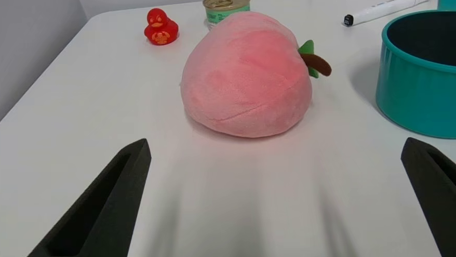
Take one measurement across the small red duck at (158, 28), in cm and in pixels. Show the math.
Real size ≈ 3.9 cm
Opposite edges: (148, 39), (169, 18)
Apparent size = sqrt((169 - 148)^2 + (39 - 18)^2) = 30 px
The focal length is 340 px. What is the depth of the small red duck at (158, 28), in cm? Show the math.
Distance = focal length * real size / apparent size = 340 * 3.9 / 30 = 44.2 cm
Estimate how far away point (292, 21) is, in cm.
47.2
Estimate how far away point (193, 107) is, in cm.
26.8
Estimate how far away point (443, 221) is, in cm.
9.5
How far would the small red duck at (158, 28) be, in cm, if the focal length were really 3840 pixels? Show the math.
Distance = focal length * real size / apparent size = 3840 * 3.9 / 30 = 499.2 cm
